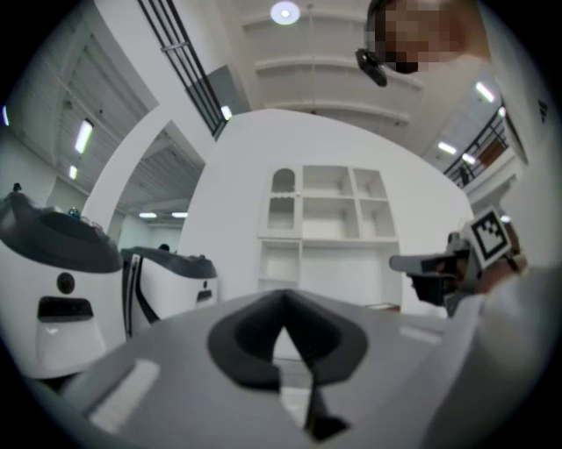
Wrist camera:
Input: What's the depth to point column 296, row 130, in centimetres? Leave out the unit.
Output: 155.2
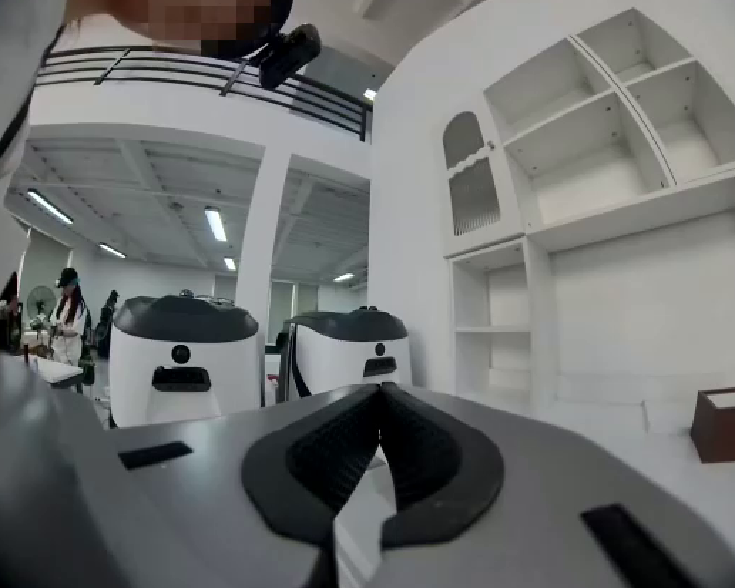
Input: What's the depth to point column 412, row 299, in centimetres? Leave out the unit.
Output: 122.3
